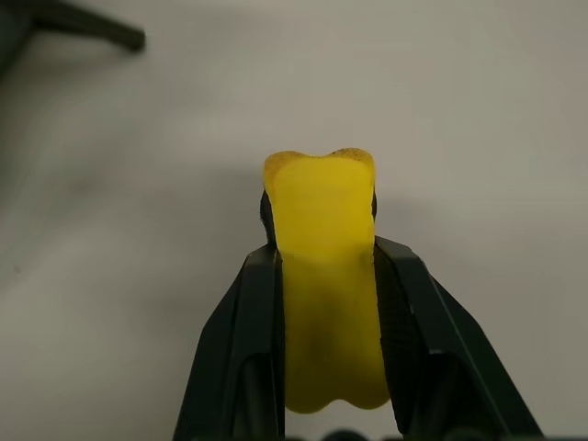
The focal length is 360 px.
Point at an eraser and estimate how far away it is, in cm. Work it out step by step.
Position in the image: (326, 276)
Edge pixels: (318, 156), (334, 399)
Span in pixels = sqrt((334 - 318)**2 + (399 - 156)**2) = 244 px
Actual span ~ 6.2 cm
Distance from the camera = focal length * actual span / span in pixels = 360 * 6.2 / 244 = 9.1 cm
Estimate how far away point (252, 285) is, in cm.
7.7
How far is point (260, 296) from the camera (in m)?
0.07
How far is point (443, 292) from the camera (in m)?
0.07
